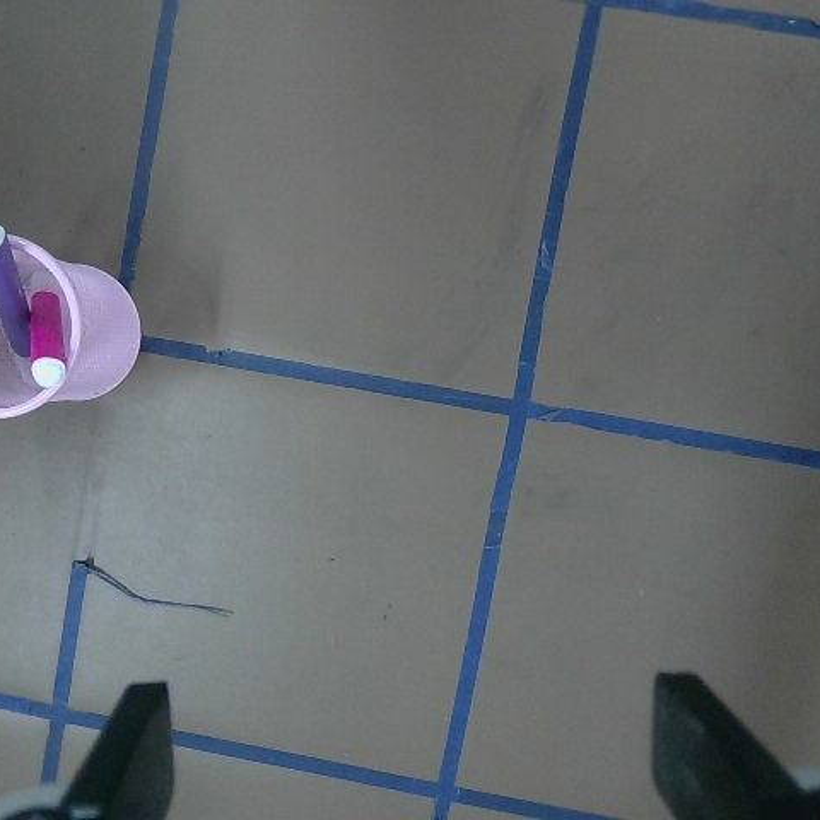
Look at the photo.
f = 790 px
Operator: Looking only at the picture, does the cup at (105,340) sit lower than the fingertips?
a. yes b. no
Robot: b
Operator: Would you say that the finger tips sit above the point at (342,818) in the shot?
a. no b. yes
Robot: b
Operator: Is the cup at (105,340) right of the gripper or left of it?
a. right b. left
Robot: b
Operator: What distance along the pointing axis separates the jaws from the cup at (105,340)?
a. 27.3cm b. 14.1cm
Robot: a
